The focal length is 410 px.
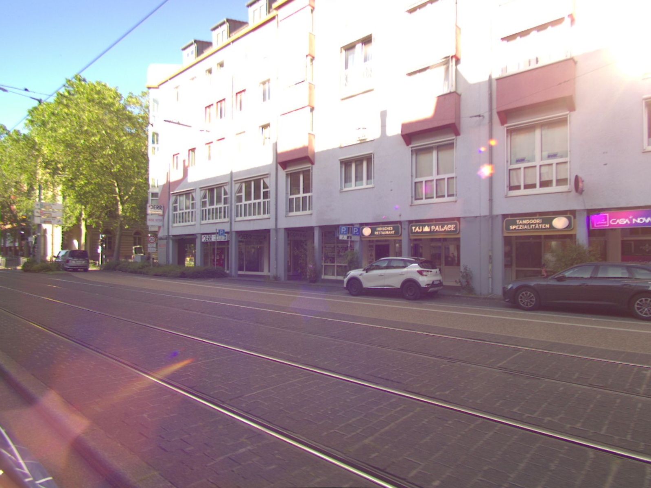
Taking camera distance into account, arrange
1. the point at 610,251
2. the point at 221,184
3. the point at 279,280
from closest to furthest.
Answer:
the point at 610,251 < the point at 279,280 < the point at 221,184

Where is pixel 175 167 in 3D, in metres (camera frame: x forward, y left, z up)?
(33.46, 12.23, 6.09)

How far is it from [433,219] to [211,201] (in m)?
19.1

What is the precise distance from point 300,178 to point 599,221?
16.2 meters

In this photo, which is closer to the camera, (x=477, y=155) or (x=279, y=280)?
(x=477, y=155)

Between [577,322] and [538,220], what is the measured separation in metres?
5.31

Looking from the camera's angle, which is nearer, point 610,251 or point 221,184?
point 610,251

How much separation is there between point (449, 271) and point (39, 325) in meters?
16.6

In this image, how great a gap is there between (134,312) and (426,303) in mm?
9710

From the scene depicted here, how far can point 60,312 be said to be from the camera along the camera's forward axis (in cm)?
1012

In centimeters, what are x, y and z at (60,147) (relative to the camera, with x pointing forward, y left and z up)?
(3423, 2212, 779)

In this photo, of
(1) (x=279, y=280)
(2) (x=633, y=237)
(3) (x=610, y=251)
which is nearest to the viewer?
(2) (x=633, y=237)

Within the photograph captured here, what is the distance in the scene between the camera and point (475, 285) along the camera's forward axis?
631 inches

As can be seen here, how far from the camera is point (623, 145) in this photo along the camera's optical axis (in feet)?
42.1

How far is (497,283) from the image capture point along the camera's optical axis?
1545cm

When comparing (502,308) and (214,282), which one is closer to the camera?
(502,308)

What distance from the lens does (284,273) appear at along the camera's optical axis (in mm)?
23855

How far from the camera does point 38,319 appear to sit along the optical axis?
29.8 feet

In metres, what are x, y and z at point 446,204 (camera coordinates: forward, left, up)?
(16.92, -5.08, 1.60)

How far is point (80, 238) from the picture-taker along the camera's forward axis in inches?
2235

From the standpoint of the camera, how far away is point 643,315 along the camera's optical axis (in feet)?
33.9

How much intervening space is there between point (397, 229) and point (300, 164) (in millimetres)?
7515

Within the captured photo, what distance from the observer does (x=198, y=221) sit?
30.4 m
